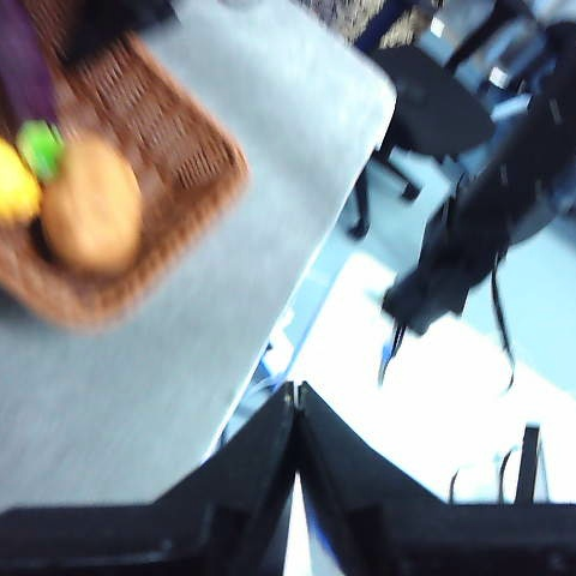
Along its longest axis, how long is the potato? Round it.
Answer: 10 cm
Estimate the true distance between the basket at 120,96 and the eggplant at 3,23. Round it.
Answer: 9 cm
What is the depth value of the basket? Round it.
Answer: 45 cm
